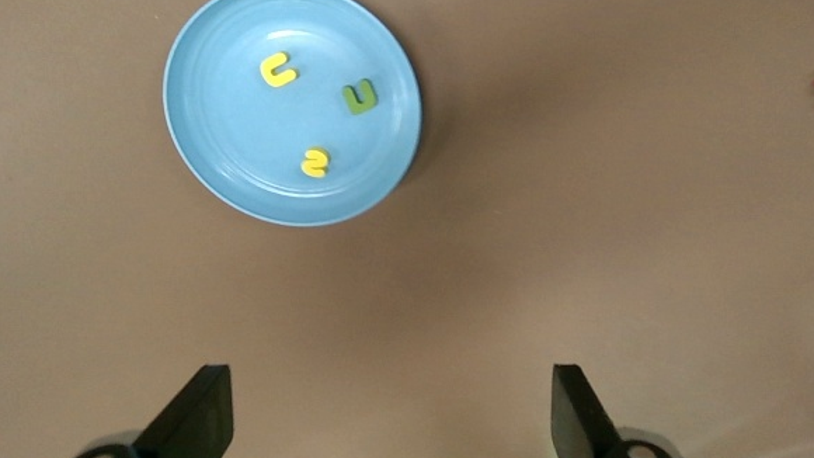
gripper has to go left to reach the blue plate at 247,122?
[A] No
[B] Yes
B

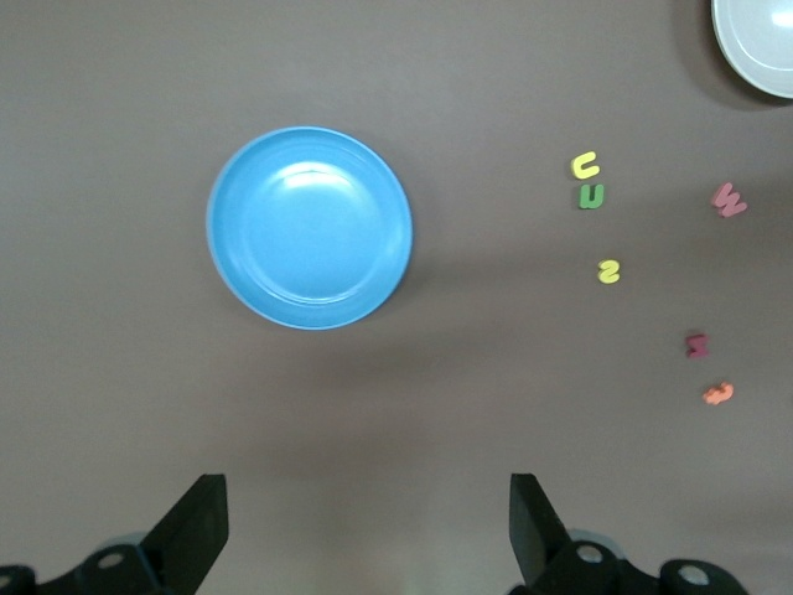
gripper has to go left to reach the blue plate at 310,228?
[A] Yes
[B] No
A

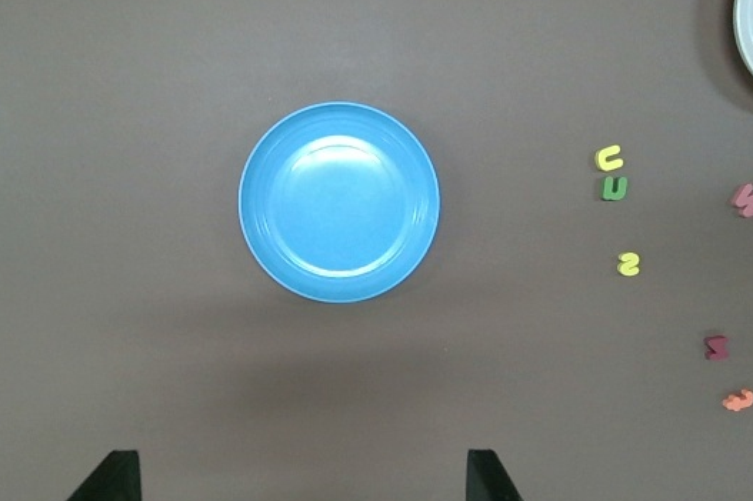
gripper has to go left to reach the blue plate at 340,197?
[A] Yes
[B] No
B

